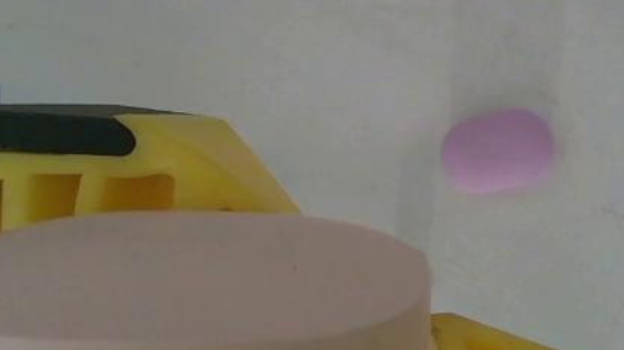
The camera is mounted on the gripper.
**Would turning the camera right swing it away from or toward the lid?**
Away from

**To bring the lid to the middle of the view, should the image content be dragged left or right?**
Right

**If this photo were rotated 180 degrees, would the purple case seen at 497,148 end up left of centre?**
Yes

